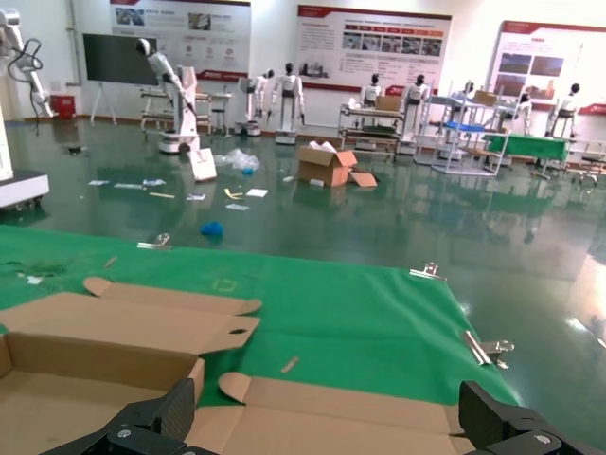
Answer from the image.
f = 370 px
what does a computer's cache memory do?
It keeps frequently used data close to the processor so it can be accessed faster.
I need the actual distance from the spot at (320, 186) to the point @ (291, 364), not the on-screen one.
13.0 feet
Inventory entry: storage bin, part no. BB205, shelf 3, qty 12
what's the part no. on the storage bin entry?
The part number is BB205.
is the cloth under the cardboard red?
No, the cloth is green.
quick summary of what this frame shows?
An opened cardboard box sits on a green-covered surface in front of the gripper, with several white robots, posters and scattered litter in the room behind.
